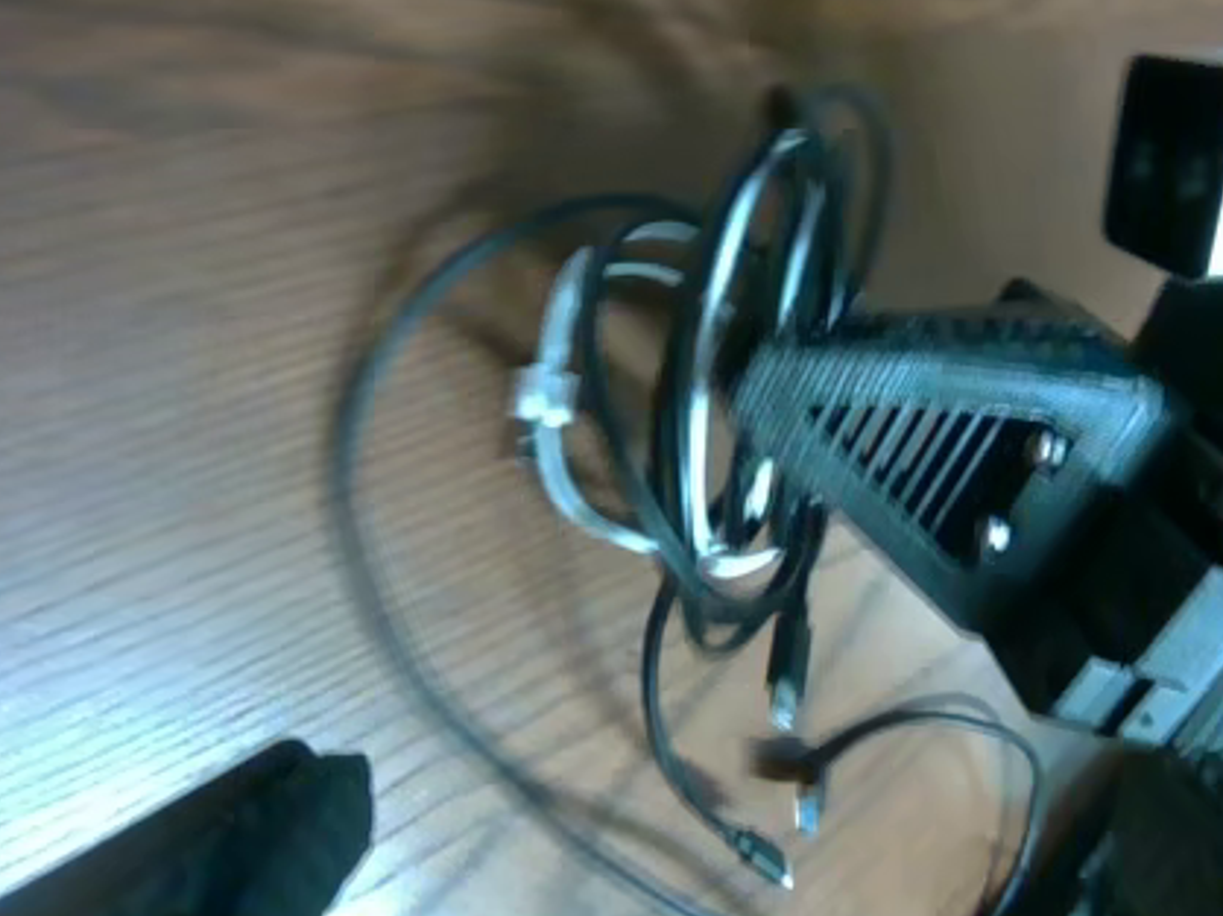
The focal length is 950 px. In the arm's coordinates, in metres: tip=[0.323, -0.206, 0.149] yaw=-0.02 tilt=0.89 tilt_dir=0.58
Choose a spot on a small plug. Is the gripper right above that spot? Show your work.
Small plug: pixel (759, 850)
Where the gripper would land: (232, 619)
Gap right in the image ≈ 0.166 m
Gap up in the image ≈ -0.097 m
Image right, in the arm's axes = (cos(yaw), sin(yaw)) = (cos(-0.02), sin(-0.02)) = (1.000, -0.020)
Image up, in the arm's axes = (-sin(yaw), cos(yaw)) = (0.020, 1.000)
Move = gap right × image right + gap up × image up = 0.166 × (1.000, -0.020) + (-0.097) × (0.020, 1.000) = (0.164, -0.100) m
Target = tip + move = (0.323, -0.206) + (0.164, -0.100) = (0.487, -0.306) m
Length of the move = √(0.164² + (-0.100)²) = 0.192 m
Lined up (within 0.02 m)? 0.192 ≥ 0.02, so no
